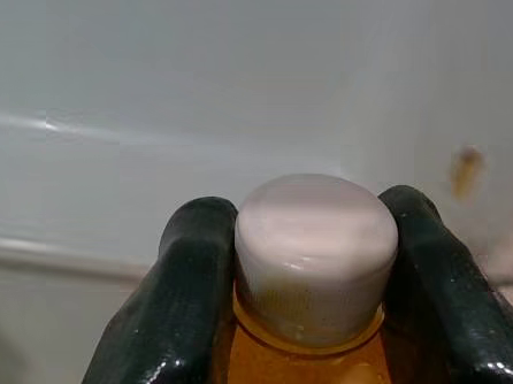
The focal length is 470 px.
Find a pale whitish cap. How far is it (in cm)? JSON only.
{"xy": [316, 237], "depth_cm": 7.4}
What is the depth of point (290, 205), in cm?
8.0
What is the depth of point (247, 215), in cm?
7.8
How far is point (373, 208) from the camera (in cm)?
8.1
